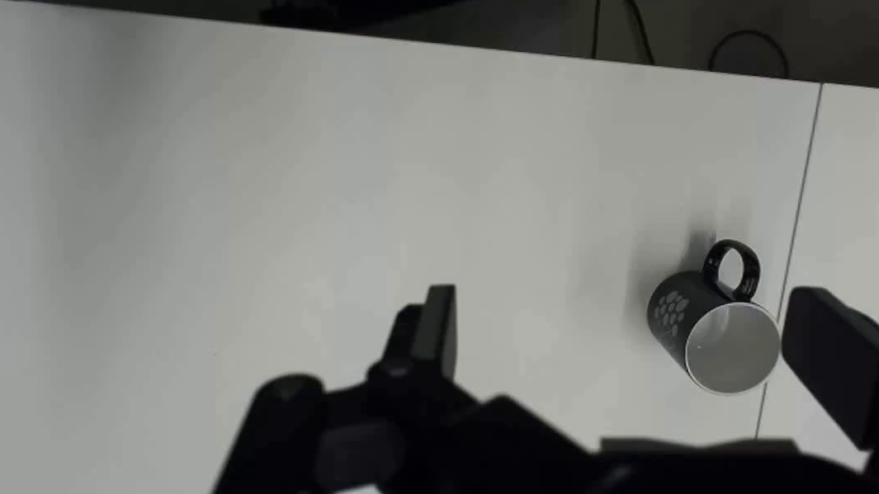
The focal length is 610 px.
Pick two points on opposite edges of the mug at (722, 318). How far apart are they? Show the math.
Real size: about 11.5 cm
Edge pixels: (688, 271), (765, 379)
Apparent size = sqrt((765 - 688)^2 + (379 - 271)^2) = 133 px
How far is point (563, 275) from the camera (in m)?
0.57
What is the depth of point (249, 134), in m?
0.53
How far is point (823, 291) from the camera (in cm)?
15.3
